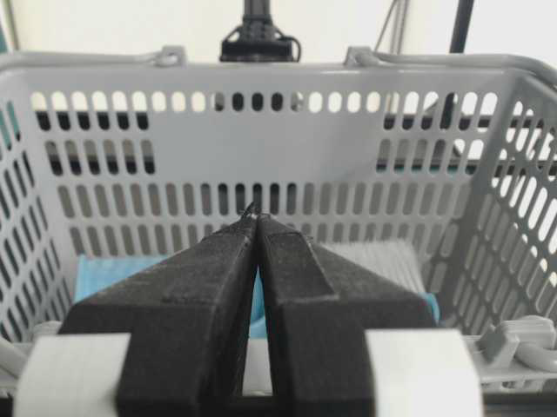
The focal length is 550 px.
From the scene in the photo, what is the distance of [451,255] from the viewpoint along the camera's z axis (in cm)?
54.9

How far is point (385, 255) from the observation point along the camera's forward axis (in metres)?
0.484

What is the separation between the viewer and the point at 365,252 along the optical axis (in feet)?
1.597

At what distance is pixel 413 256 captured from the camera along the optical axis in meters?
0.487

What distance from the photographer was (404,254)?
488 millimetres
